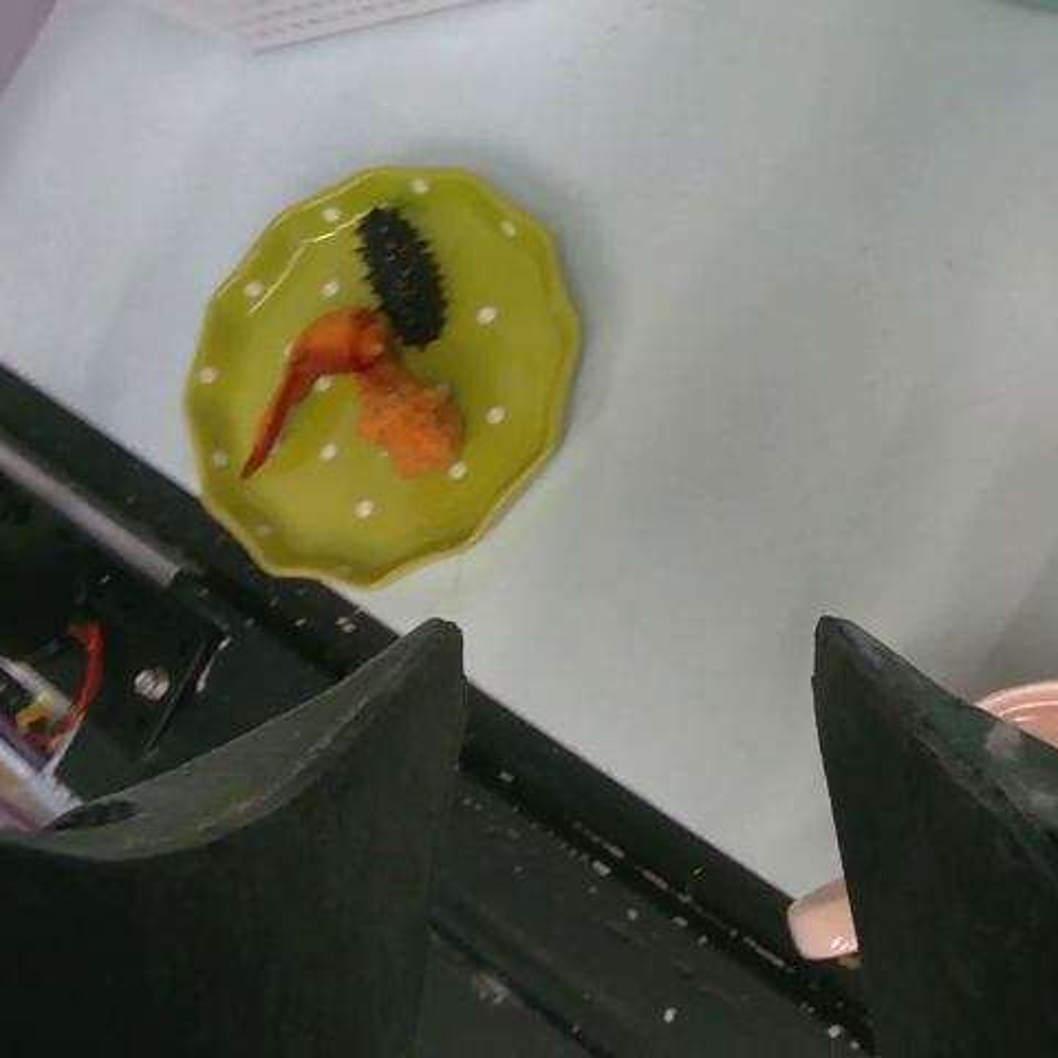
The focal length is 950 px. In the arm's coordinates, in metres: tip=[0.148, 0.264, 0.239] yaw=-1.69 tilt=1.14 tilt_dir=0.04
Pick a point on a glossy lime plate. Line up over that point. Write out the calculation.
Glossy lime plate: at (333, 519)
Going straight down, the gripper lands at: (838, 706)
Gap right in the picture ≈ -0.218 m
Gap up in the picture ≈ 0.086 m
Picture right, in the arm's axes = (cos(yaw), sin(yaw)) = (cos(-1.69), sin(-1.69)) = (-0.119, -0.993)
Picture up, in the arm's axes = (-sin(yaw), cos(yaw)) = (0.993, -0.119)
Move = gap right · picture right + gap up · picture up = -0.218 · (-0.119, -0.993) + 0.086 · (0.993, -0.119) = (0.111, 0.206) m
New position = tip + move = (0.148, 0.264) + (0.111, 0.206) = (0.259, 0.470) m
Distance to move = √(0.111² + 0.206²) = 0.234 m
Lined up already (within 0.02 m)? 0.234 ≥ 0.02, so no
